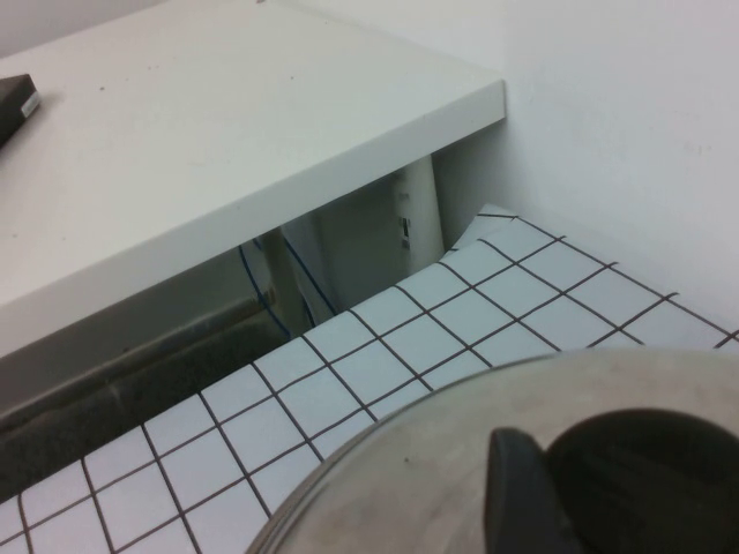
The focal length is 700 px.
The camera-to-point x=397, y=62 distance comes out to 610 mm.
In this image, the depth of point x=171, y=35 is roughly 802 mm.
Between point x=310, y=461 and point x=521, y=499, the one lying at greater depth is point x=310, y=461.
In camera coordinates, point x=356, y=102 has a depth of 569 mm.
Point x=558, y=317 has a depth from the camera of 397 mm.
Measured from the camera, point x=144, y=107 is 647 mm away.
